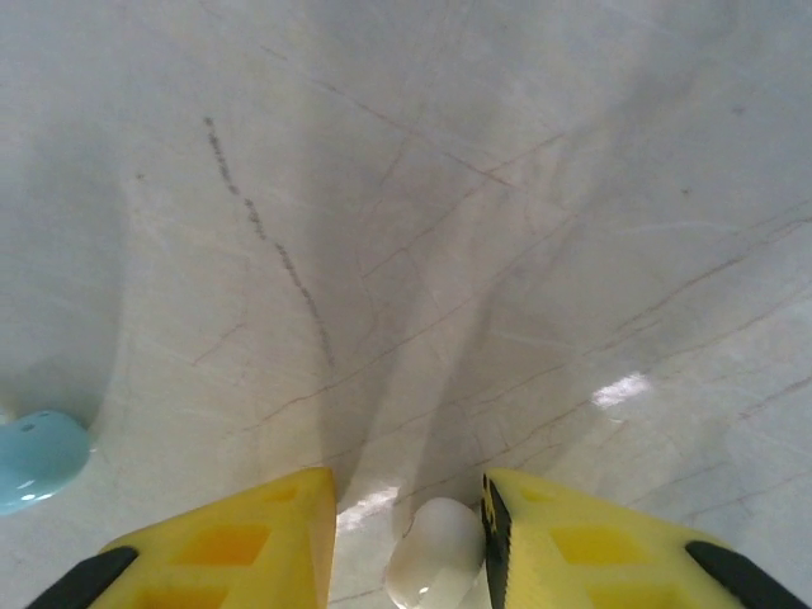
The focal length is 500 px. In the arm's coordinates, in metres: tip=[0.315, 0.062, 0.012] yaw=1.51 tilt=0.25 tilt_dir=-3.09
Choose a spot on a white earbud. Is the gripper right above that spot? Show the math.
White earbud: pixel (434, 563)
Going straight down, the gripper lands at: (408, 490)
Gap right in the picture ≈ 0.004 m
Gap up in the picture ≈ -0.008 m
Picture right, in the arm's axes = (cos(yaw), sin(yaw)) = (cos(1.51), sin(1.51)) = (0.061, 0.998)
Picture up, in the arm's axes = (-sin(yaw), cos(yaw)) = (-0.998, 0.061)
Move = gap right · picture right + gap up · picture up = 0.004 · (0.061, 0.998) + (-0.008) · (-0.998, 0.061) = (0.008, 0.004) m
New position = tip + move = (0.315, 0.062) + (0.008, 0.004) = (0.323, 0.066) m
Distance to move = √(0.008² + 0.004²) = 0.009 m
Lined up (within 0.02 m)? 0.009 < 0.02, so yes
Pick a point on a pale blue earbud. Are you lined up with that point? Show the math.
Pale blue earbud: pixel (38, 458)
Going straight down, the gripper lands at: (408, 490)
Gap right in the picture ≈ -0.062 m
Gap up in the picture ≈ 0.012 m
Picture right, in the arm's axes = (cos(yaw), sin(yaw)) = (cos(1.51), sin(1.51)) = (0.061, 0.998)
Picture up, in the arm's axes = (-sin(yaw), cos(yaw)) = (-0.998, 0.061)
Move = gap right · picture right + gap up · picture up = -0.062 · (0.061, 0.998) + 0.012 · (-0.998, 0.061) = (-0.016, -0.061) m
New position = tip + move = (0.315, 0.062) + (-0.016, -0.061) = (0.299, 0.001) m
Distance to move = √((-0.016)² + (-0.061)²) = 0.063 m
Lined up (within 0.02 m)? 0.063 ≥ 0.02, so no
